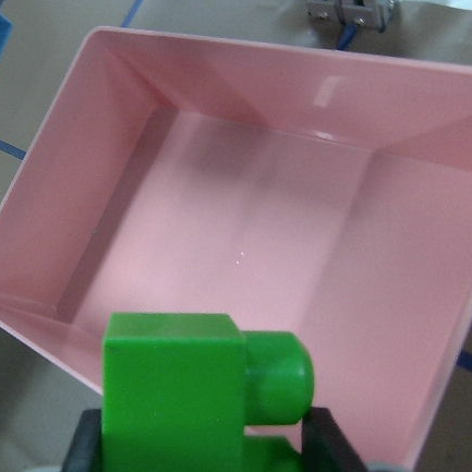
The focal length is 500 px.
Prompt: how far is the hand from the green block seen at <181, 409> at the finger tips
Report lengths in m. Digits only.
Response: 0.036

